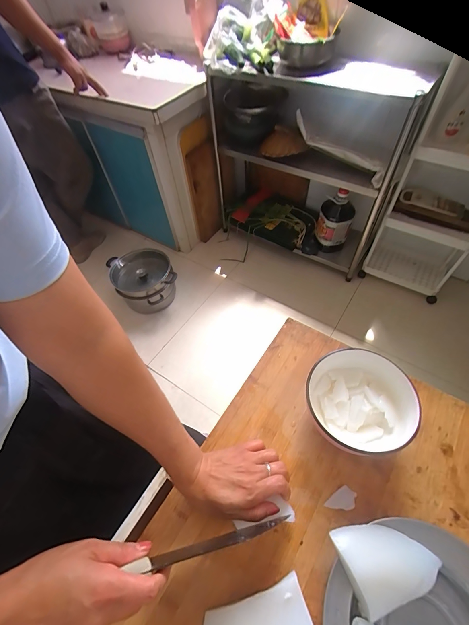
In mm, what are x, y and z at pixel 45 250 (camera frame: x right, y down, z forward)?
(-135, -44, 206)

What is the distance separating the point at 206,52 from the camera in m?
1.15

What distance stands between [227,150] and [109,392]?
1.28 m

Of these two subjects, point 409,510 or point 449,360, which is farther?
point 449,360

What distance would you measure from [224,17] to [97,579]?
4.819 feet

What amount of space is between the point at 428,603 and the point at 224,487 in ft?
0.83

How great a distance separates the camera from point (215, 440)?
43.4cm

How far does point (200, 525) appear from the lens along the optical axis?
0.37m

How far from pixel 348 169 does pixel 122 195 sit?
1.14 meters

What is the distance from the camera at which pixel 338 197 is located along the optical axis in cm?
120.9

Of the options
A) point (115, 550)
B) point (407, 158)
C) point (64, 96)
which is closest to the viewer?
point (115, 550)

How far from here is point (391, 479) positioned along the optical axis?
38.8 centimetres

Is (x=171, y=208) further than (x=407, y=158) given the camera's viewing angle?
Yes

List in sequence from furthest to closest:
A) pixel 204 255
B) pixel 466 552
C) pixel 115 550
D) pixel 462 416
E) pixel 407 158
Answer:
1. pixel 204 255
2. pixel 407 158
3. pixel 462 416
4. pixel 466 552
5. pixel 115 550

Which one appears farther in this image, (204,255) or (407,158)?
(204,255)

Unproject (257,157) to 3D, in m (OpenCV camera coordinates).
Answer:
(0.098, -0.654, 1.218)

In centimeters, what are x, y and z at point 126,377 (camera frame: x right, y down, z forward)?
(-10.9, 6.5, 29.1)

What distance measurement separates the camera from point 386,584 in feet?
1.01

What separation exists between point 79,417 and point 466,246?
4.285 feet

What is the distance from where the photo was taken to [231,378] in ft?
4.11

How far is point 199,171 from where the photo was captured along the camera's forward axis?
1379 millimetres

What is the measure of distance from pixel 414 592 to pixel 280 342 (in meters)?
0.34

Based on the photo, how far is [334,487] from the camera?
0.39 meters
